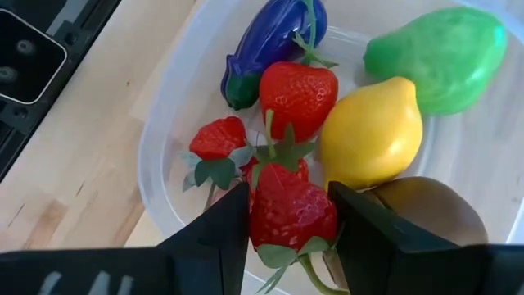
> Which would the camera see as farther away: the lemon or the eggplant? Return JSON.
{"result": "eggplant"}
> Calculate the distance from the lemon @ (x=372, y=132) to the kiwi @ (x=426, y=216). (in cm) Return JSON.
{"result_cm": 3.7}
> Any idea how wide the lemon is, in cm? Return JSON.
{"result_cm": 4.6}
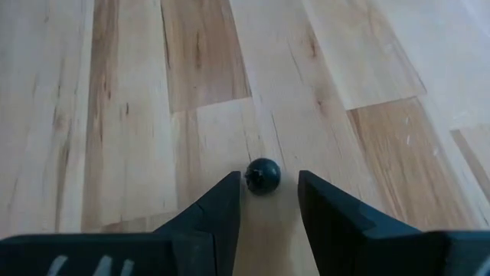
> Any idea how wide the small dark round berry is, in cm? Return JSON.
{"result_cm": 1.6}
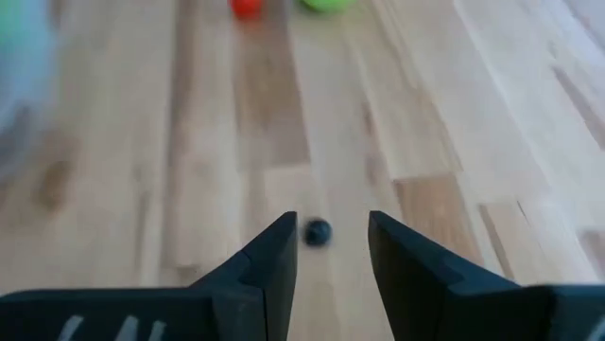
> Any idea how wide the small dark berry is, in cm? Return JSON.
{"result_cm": 1.4}
